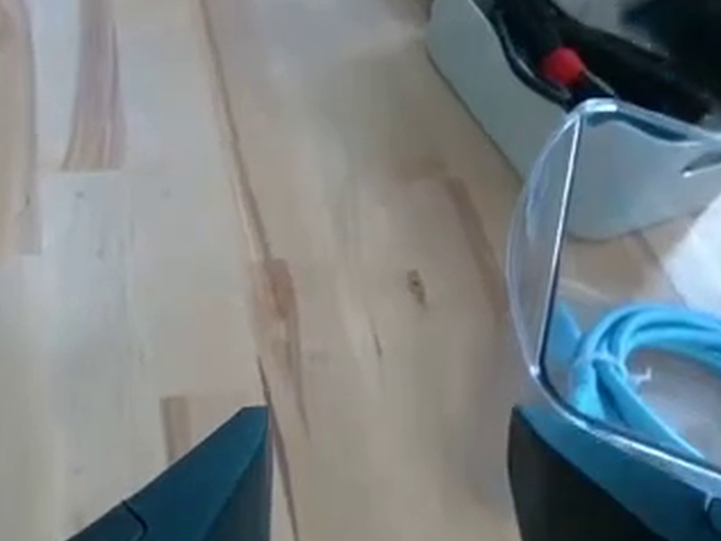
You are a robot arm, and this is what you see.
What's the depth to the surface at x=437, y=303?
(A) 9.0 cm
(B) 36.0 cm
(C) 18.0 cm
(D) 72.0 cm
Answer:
B
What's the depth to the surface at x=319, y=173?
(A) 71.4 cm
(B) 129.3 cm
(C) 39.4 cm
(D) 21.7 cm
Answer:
C
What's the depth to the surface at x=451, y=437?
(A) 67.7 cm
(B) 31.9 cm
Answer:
B
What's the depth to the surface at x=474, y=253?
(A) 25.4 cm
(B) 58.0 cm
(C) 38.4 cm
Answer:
C
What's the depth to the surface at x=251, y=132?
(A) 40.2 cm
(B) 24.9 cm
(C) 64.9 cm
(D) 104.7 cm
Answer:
A
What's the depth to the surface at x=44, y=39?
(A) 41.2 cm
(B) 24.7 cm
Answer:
A
